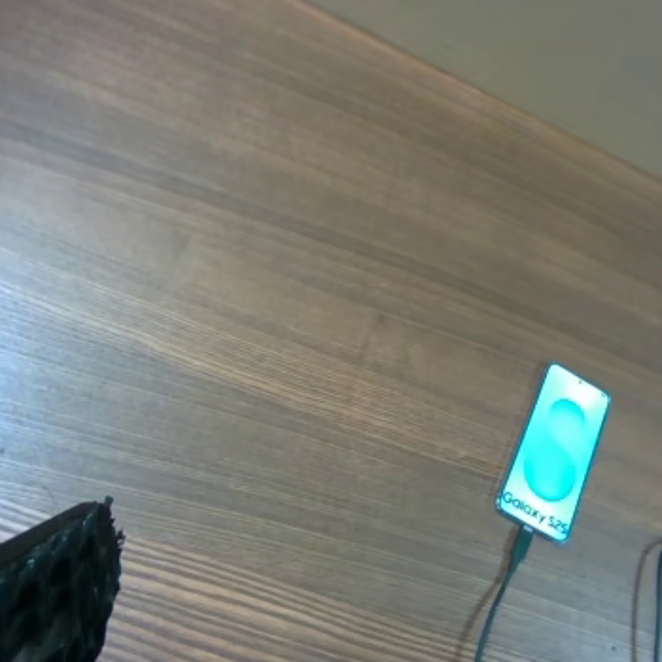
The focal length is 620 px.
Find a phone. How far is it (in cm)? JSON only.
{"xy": [555, 454], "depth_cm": 53.7}
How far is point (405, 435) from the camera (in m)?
0.500
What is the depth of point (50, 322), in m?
0.436
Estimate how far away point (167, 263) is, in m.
0.479
